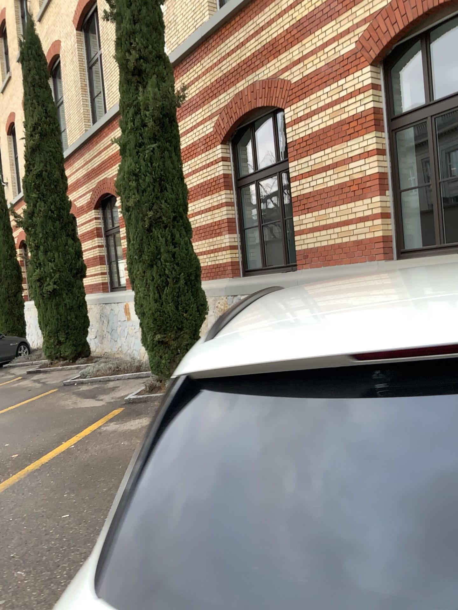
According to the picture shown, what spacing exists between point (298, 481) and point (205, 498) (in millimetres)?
151

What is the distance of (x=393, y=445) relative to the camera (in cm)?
72

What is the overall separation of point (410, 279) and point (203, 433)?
69 cm

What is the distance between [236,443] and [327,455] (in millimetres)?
154

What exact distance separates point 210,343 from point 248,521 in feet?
1.30

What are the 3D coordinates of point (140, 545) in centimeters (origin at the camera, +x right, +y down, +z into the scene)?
(-14, 38, 79)

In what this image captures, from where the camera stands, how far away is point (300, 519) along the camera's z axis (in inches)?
27.5

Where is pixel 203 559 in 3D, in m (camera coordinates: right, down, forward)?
(-0.04, 0.37, 0.72)

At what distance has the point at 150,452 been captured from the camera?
36.3 inches

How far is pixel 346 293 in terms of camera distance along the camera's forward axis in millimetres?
1211

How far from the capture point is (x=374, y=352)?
77cm

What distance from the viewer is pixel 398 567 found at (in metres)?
0.62

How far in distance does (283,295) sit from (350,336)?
23.8 inches

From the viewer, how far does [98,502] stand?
3789 millimetres

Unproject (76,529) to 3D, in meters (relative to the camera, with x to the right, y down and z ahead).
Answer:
(-1.02, 1.55, 3.42)

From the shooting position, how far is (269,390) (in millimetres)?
880

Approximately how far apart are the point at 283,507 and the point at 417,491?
182mm

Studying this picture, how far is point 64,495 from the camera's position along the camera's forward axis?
159 inches
